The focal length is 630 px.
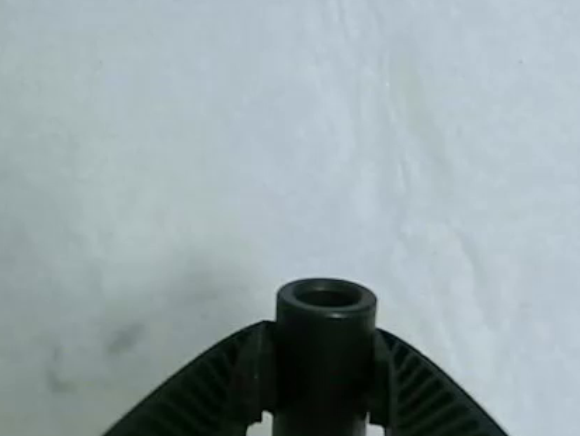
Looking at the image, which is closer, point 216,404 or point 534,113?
point 216,404

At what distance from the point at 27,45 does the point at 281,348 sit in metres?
0.142

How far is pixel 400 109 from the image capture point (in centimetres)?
18.8

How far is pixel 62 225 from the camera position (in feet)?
0.641

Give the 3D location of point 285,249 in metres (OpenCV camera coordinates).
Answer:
(-0.001, 0.009, 0.183)

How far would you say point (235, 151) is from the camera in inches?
7.60

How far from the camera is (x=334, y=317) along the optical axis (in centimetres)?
12.1

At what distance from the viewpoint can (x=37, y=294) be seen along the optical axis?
0.191m

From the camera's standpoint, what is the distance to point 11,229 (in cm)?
19.7

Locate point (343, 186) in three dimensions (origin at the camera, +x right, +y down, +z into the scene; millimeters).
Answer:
(16, -9, 185)

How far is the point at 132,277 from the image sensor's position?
0.188m

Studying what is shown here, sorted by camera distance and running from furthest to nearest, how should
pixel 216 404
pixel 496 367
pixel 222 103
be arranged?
pixel 222 103, pixel 496 367, pixel 216 404

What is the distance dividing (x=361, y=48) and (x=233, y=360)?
0.112 metres

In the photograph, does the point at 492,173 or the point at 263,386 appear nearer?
the point at 263,386

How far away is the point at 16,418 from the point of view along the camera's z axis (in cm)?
18.3

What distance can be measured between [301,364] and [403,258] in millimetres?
63

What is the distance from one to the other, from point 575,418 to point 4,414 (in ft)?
0.516
